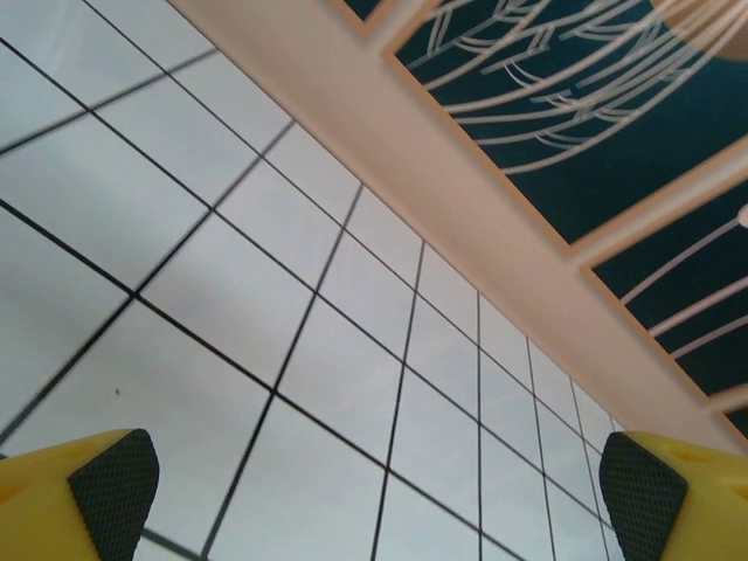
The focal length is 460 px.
Seen from the gripper's frame, the fingertips reach the tiles seen at (70, 82) by moving 206 mm to the left, 56 mm up and 266 mm forward.
